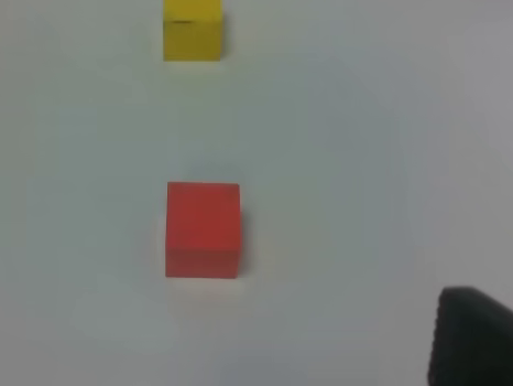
fingertip proximity the red cube located at (203, 231) or the yellow cube located at (192, 20) = the red cube
